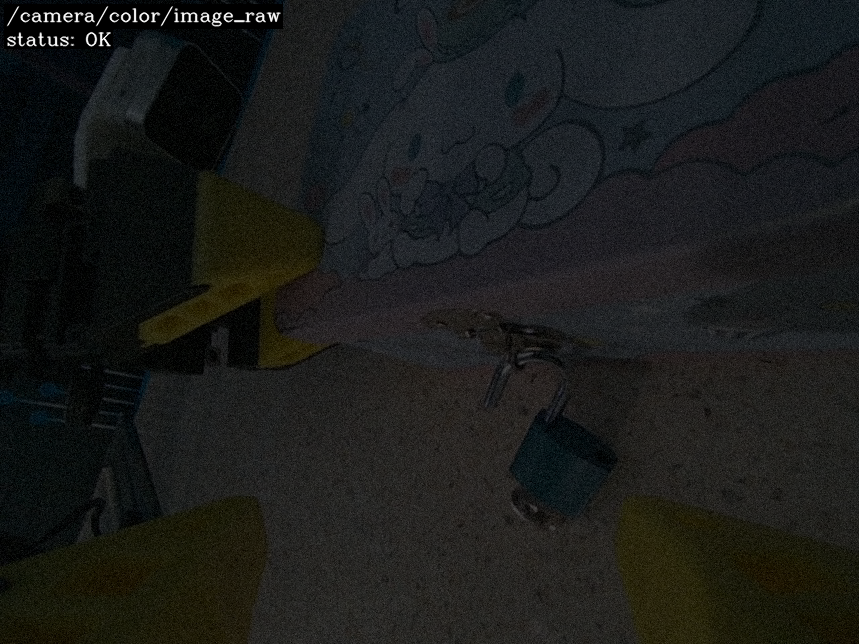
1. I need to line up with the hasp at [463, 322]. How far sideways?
Laterally, the hasp at [463, 322] lies away from the gripper tips by 0.6cm right.
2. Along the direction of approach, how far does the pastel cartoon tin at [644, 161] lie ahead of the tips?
The pastel cartoon tin at [644, 161] lies ahead of the gripper tips, along the gripper axis, by 1.8cm.
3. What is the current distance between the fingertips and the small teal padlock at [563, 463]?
Right now, the small teal padlock at [563, 463] is 6.0cm from the gripper tips.
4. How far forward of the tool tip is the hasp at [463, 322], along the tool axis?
The fingertips would come level with the hasp at [463, 322] after a forward move of 4.2cm.
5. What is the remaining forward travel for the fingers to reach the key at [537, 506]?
Ignoring sideways offset, the key at [537, 506] is ahead of the fingertips along the gripper's pointing direction by 5.3cm.
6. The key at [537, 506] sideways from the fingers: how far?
The side-to-side move that centers the gripper on the key at [537, 506] is 3.1cm right.
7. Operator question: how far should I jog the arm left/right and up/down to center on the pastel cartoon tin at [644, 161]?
The sideways and vertical offset from the gripper's axis to the pastel cartoon tin at [644, 161] is 3.2cm right and 5.9cm up.
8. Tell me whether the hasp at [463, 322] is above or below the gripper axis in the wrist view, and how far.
To bring the jaws onto the hasp at [463, 322] vertically in the wrist view, the gripper should travel 1.9cm up.
